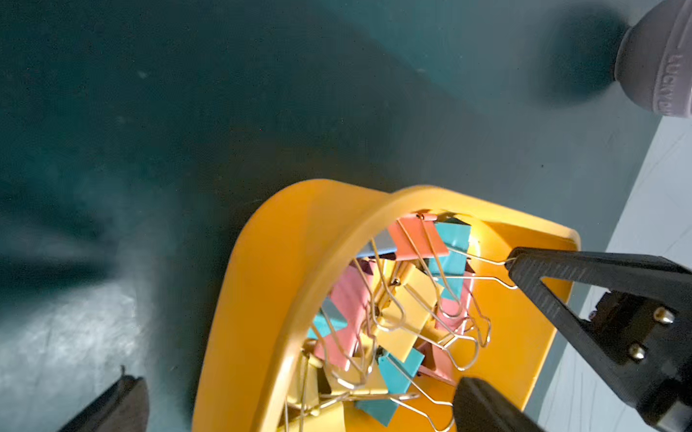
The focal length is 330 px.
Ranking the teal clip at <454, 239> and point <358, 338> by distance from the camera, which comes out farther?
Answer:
The farther one is the teal clip at <454, 239>.
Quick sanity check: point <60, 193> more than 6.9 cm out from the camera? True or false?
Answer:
true
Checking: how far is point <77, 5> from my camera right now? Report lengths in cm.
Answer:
Approximately 7.8 cm.
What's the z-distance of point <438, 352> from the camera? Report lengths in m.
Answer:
The depth is 0.247 m.
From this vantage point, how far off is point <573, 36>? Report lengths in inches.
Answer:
11.1 in or so.
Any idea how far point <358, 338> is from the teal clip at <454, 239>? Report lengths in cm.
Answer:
I'd say 8.2 cm.
